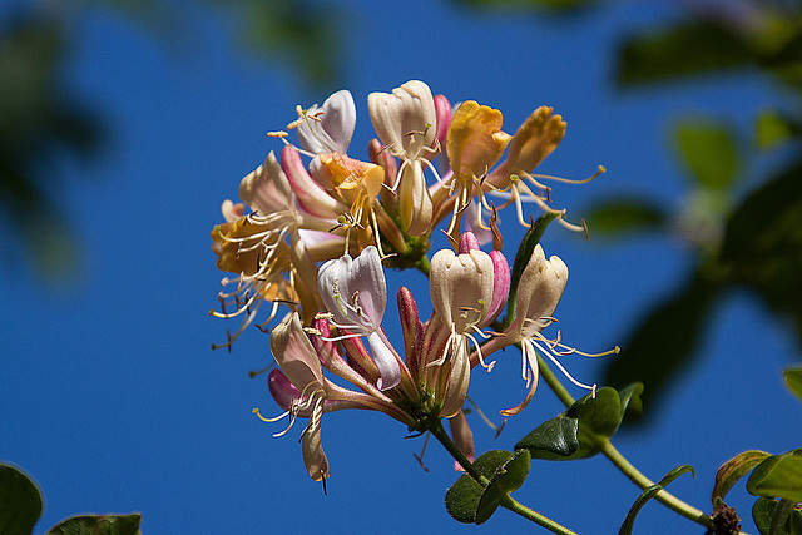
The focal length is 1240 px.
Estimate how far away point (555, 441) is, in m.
0.208
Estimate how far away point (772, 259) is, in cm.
31.8
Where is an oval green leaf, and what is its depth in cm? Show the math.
Pixel: (471, 488)
Edge pixels: (453, 518), (499, 450)
Size in pixels = sqrt((499 - 453)^2 + (518 - 450)^2) = 82 px
Real size ≈ 1.5 cm
Depth = focal length * real size / size in pixels = 1240 * 1.5 / 82 = 22.7 cm
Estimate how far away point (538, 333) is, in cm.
23.1
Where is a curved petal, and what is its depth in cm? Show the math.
Pixel: (355, 290)
Edge pixels: (347, 254), (365, 335)
Size in pixels = sqrt((365 - 347)^2 + (335 - 254)^2) = 83 px
Real size ≈ 1.5 cm
Depth = focal length * real size / size in pixels = 1240 * 1.5 / 83 = 22.4 cm
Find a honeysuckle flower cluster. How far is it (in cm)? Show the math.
Pixel: (377, 231)
Edge pixels: (280, 434), (486, 107)
Size in pixels = sqrt((486 - 280)^2 + (434 - 107)^2) = 386 px
Real size ≈ 7.5 cm
Depth = focal length * real size / size in pixels = 1240 * 7.5 / 386 = 24.1 cm
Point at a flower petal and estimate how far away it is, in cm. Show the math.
Pixel: (540, 287)
Edge pixels: (526, 328), (553, 256)
Size in pixels = sqrt((553 - 526)^2 + (328 - 256)^2) = 77 px
Real size ≈ 1.4 cm
Depth = focal length * real size / size in pixels = 1240 * 1.4 / 77 = 22.5 cm
